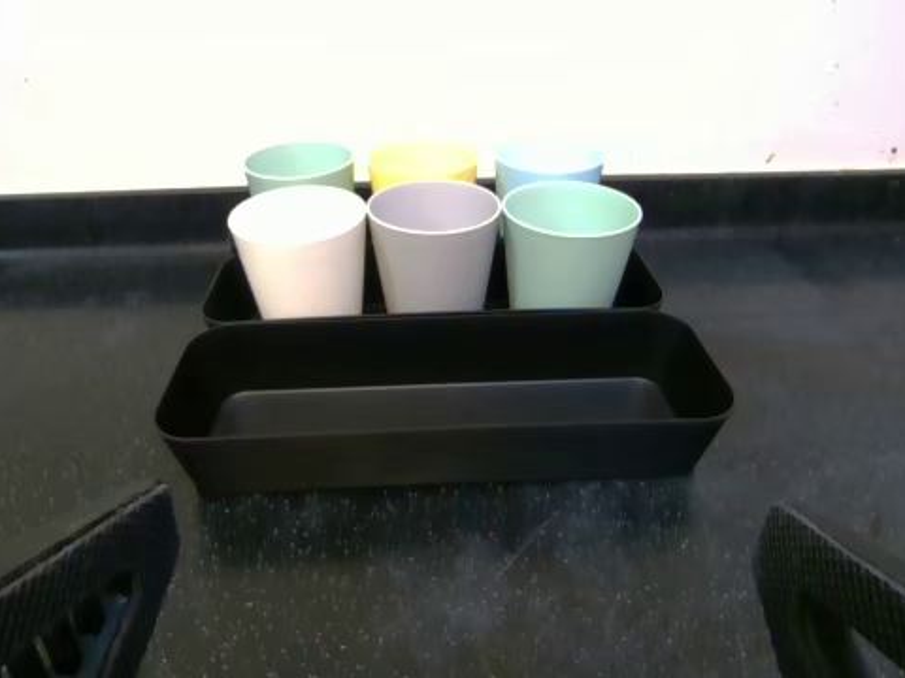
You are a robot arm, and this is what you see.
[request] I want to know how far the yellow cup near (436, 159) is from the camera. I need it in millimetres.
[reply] Around 415 millimetres.
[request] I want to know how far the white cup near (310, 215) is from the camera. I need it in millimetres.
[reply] Around 361 millimetres.
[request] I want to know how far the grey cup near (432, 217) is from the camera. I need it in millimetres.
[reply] Around 381 millimetres.
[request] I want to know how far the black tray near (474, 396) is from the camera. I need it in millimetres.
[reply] Around 342 millimetres.
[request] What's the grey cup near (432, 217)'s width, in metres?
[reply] Around 0.066 metres.
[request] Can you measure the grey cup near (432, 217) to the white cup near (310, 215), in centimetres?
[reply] Around 7.5 centimetres.
